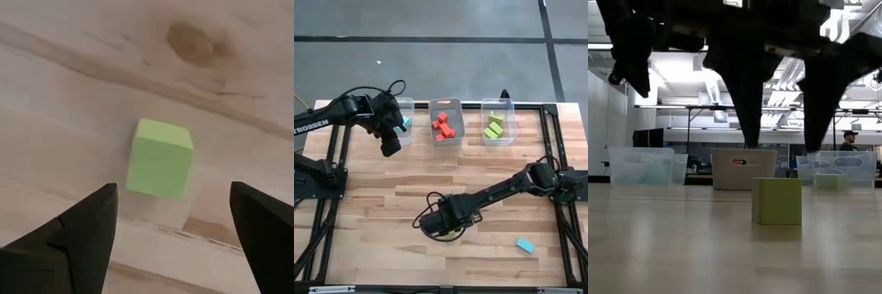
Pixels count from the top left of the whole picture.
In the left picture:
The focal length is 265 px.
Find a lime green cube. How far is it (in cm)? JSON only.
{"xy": [160, 157], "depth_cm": 12.7}
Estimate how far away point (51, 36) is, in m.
0.139
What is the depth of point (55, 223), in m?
0.071
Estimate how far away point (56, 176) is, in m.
0.171
